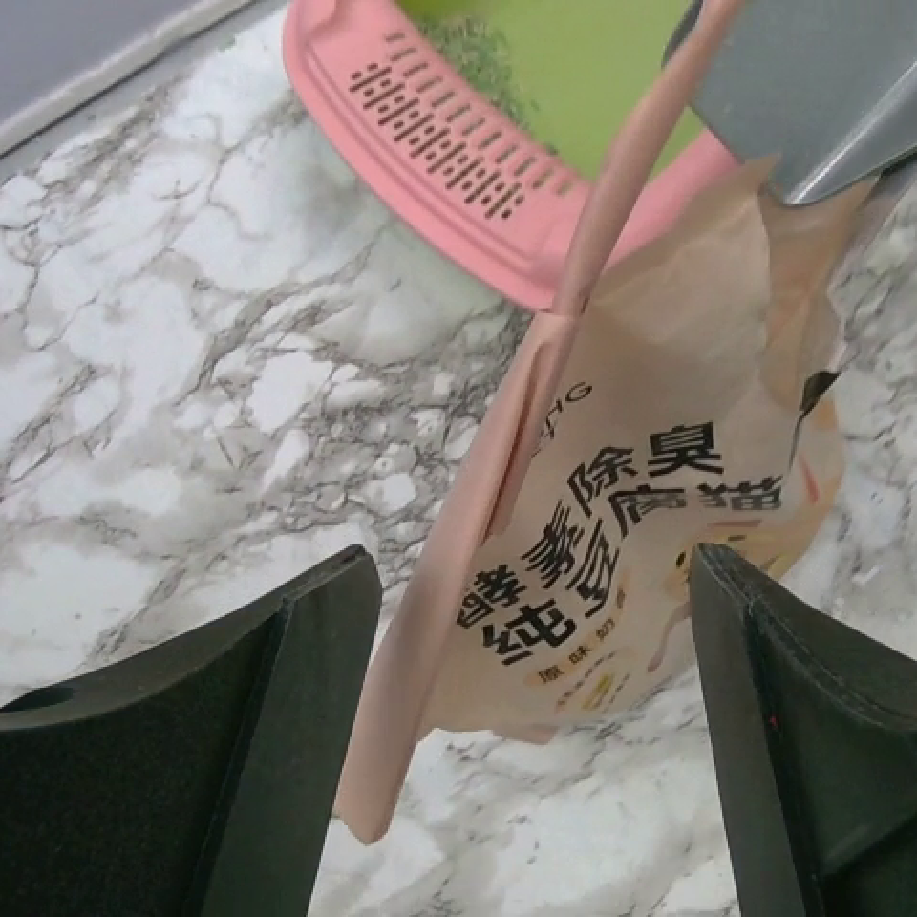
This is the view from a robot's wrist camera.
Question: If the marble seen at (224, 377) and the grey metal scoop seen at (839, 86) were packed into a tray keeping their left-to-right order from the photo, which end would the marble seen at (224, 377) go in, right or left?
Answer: left

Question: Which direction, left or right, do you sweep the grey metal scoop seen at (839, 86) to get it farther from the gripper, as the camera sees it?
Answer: right

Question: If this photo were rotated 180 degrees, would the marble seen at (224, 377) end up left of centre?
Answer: no

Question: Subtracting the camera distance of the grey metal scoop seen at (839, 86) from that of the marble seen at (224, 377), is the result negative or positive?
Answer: positive

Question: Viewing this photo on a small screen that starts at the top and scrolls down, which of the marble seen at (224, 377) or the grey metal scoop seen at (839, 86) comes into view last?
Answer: the marble

